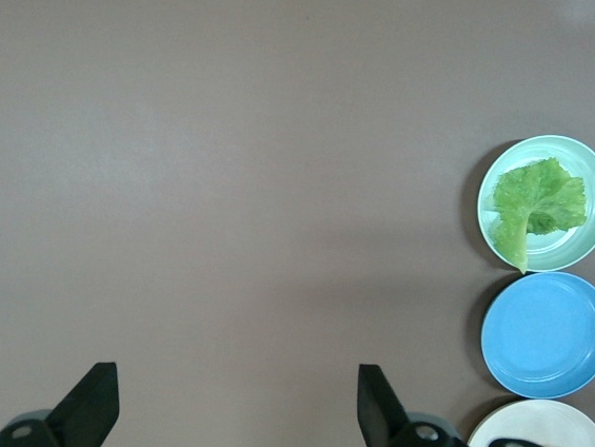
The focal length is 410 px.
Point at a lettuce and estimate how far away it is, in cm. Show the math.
Pixel: (540, 198)
Edge pixels: (492, 240), (571, 176)
Size in the image = √((571 − 492)² + (240 − 176)²) = 102 px
True size ≈ 14.3 cm
Distance from the camera = focal length × true size ÷ size in the image = 410 × 14.3 ÷ 102 = 57.5 cm
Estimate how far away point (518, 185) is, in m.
0.60
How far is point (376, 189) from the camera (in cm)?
61.0
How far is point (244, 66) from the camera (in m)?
0.59
